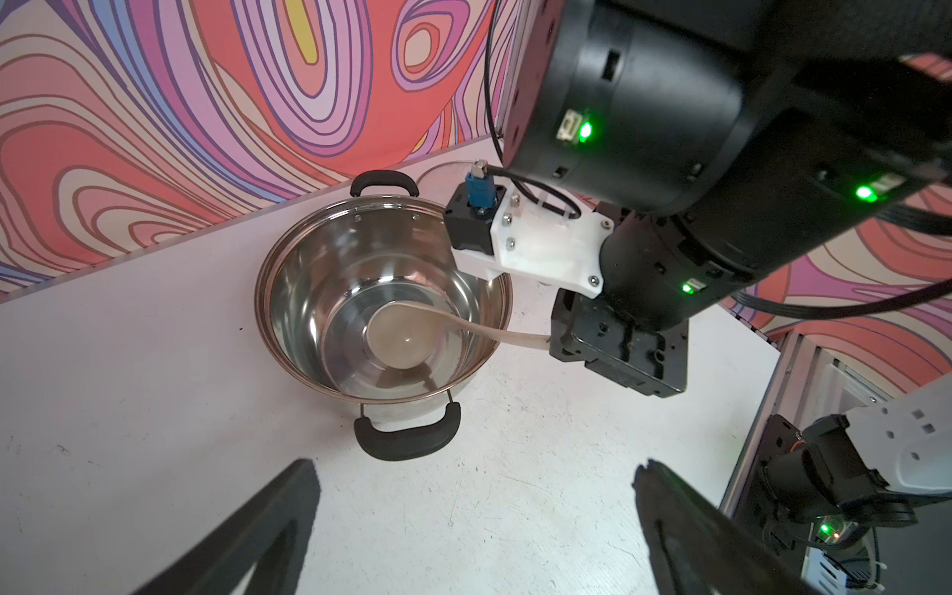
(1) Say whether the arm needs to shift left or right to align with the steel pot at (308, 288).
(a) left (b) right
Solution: a
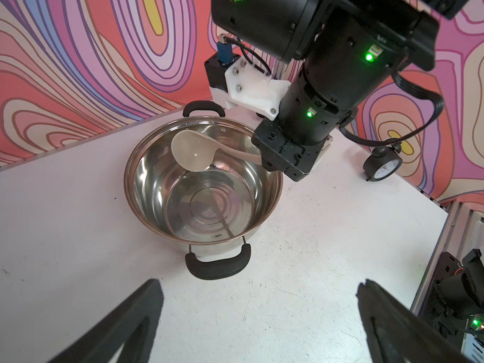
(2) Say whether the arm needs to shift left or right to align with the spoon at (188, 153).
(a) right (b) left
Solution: b
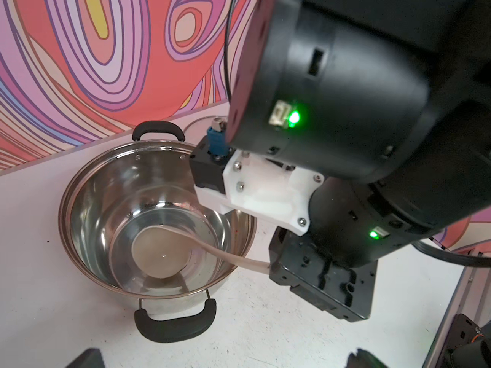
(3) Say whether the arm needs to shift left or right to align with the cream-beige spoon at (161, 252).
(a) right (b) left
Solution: b
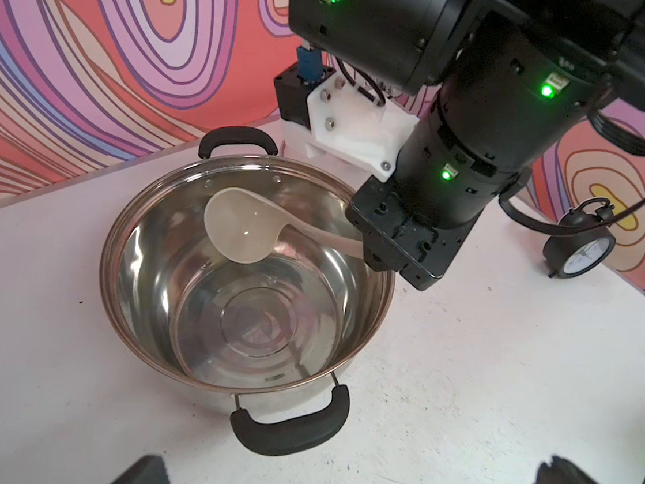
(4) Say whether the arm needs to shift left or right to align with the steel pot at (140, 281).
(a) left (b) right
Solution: a
